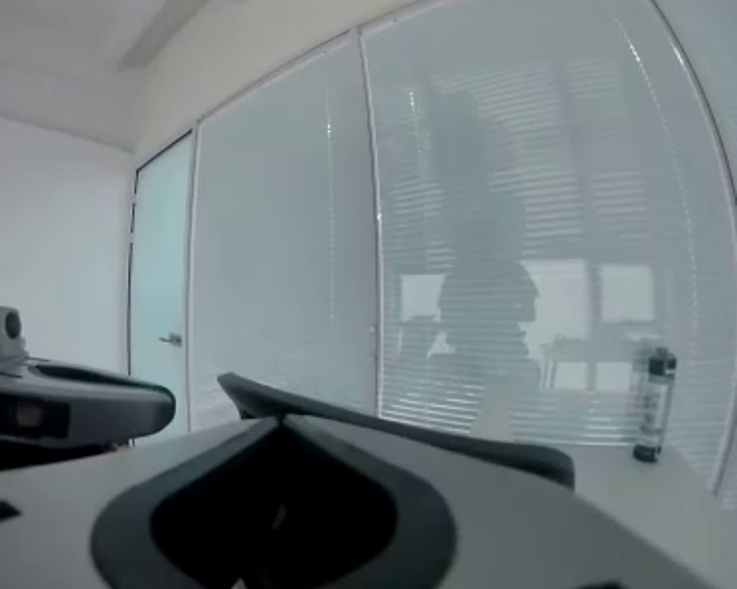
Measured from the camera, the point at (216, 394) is 1345 millimeters away.
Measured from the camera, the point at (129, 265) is 1875 millimeters away.
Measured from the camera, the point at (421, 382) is 915 millimeters away.
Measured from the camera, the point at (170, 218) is 1572 millimeters away.
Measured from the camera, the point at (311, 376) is 1090 millimeters away.
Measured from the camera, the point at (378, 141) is 969 millimeters away.
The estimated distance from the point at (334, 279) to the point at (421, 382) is 446 millimeters.
